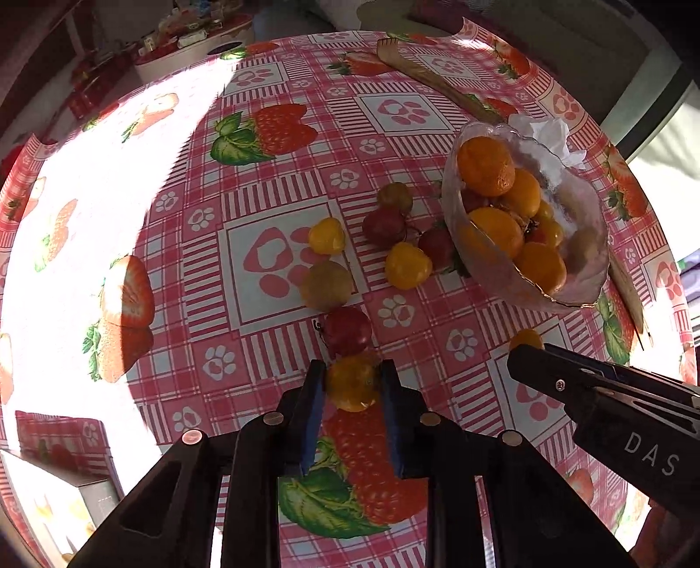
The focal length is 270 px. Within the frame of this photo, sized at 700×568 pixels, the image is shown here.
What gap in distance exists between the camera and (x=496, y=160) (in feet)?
0.383

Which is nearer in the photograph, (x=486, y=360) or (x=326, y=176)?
(x=486, y=360)

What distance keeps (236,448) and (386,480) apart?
0.088 m

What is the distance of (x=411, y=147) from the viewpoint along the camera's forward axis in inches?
7.12

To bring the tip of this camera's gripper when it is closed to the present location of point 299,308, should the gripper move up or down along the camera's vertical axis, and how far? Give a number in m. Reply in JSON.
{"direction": "up", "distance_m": 0.029}

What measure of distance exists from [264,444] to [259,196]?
144 mm

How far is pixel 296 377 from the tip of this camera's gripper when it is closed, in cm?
2.8

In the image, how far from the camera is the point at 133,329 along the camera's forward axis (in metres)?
0.125

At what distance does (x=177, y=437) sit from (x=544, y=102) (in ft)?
1.602

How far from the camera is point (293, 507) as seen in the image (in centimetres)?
10.5

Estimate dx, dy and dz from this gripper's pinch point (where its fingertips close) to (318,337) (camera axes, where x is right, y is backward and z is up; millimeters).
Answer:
(-17, -3, 15)

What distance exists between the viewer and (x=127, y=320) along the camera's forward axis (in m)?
0.126

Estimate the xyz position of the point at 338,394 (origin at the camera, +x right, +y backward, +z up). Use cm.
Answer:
(-0.6, -10.7, -4.0)

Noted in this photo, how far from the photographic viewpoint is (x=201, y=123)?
0.591 feet

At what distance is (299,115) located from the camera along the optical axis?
185 mm

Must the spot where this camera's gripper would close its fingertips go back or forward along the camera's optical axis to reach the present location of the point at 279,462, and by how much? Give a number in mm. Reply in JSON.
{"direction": "back", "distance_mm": 66}

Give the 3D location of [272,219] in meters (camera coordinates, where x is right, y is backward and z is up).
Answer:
(-0.048, -0.152, 0.047)

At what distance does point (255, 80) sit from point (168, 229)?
19.9cm

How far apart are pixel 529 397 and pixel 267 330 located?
0.156 meters

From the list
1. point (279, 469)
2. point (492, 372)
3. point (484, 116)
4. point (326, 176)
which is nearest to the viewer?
point (279, 469)

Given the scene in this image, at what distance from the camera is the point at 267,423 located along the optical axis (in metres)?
0.073

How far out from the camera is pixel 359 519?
10.5 centimetres

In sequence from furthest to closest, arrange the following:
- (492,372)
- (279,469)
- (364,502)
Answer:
(492,372), (364,502), (279,469)

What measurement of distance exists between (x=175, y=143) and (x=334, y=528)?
303 millimetres

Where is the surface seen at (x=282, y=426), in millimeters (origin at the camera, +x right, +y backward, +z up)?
(-21, -73, -39)

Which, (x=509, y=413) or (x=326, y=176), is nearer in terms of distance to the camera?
(x=509, y=413)

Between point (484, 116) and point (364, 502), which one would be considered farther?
point (484, 116)
